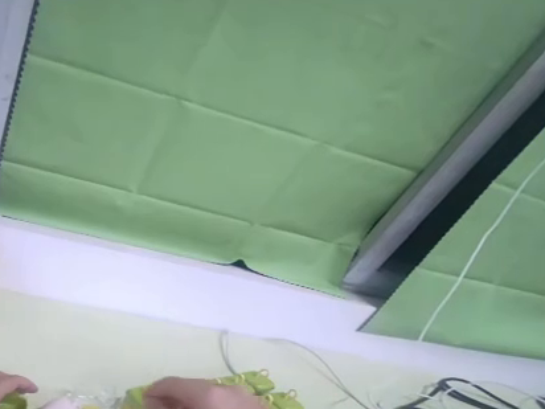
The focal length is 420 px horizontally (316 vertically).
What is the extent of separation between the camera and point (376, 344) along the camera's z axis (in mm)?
922

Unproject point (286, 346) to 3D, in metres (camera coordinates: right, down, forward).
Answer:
(0.041, 0.339, 0.798)

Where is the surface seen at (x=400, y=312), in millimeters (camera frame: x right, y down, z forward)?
(237, 273, 910)

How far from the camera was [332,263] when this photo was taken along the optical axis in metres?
0.936

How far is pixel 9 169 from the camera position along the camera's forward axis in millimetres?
639

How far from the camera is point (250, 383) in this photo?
0.538 m

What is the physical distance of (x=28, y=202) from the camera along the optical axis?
65.5 cm

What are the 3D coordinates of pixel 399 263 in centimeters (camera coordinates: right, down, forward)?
(22.9, 15.6, 94.6)

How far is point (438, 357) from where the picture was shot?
0.979 m

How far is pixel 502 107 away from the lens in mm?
890

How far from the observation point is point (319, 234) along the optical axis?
0.928 m

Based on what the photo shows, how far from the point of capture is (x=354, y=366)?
0.822m
